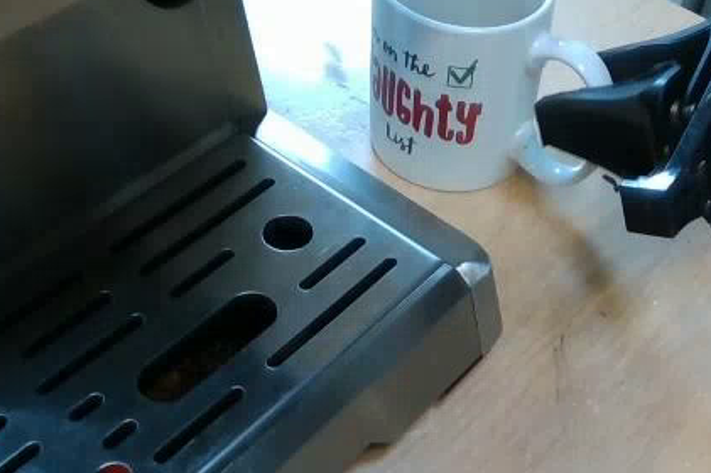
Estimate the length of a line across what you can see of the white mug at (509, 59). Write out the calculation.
True size ≈ 10.3 cm
Endpoints: (372, 56), (601, 61)
Size in the image = √((601 − 372)² + (61 − 56)²) = 229 px
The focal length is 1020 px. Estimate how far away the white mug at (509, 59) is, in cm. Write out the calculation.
Distance = focal length × true size / size in the image = 1020 × 10.3 / 229 = 45.9 cm
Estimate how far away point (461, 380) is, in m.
0.426
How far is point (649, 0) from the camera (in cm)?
62.6
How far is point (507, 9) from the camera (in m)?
0.491
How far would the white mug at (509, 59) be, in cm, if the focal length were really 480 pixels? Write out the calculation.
Distance = focal length × true size / size in the image = 480 × 10.3 / 229 = 21.6 cm
